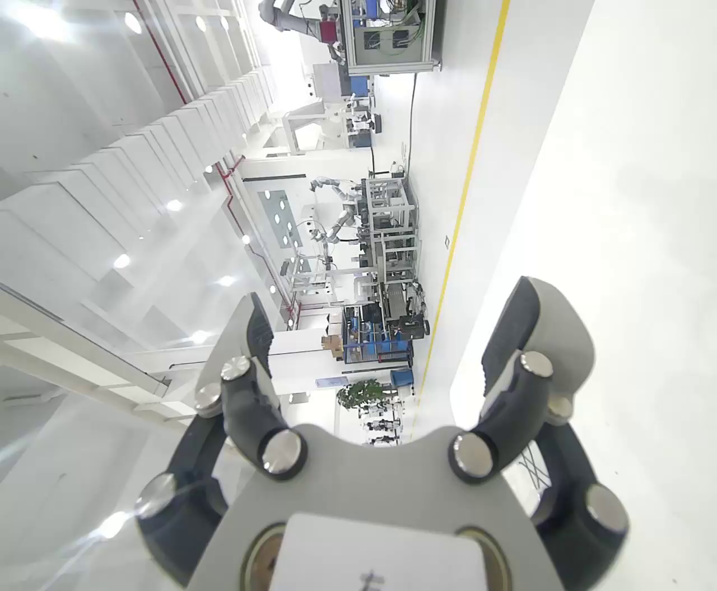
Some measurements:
does the surface at [360, 87] exceed 10 m in distance from the camera Answer: no
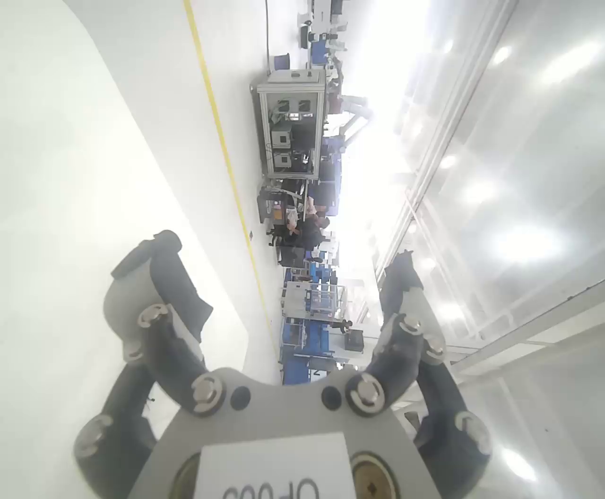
does the surface at [444, 244] exceed 7.5 m in distance from the camera Answer: no
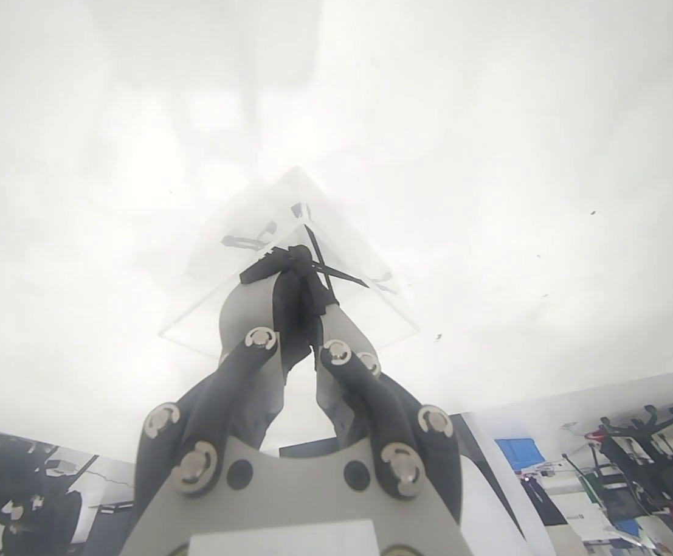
does the surface at [548, 451] exceed 2 m in distance from the camera Answer: yes
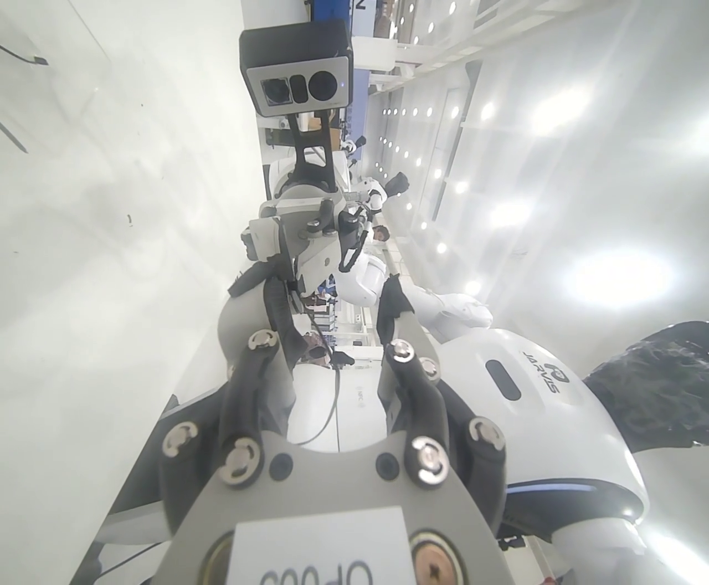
does the surface at [430, 119] exceed 4 m in distance from the camera Answer: yes
